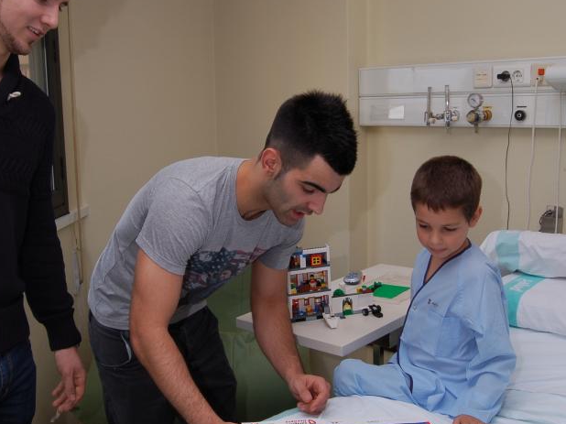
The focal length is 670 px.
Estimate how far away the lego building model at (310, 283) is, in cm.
191.5
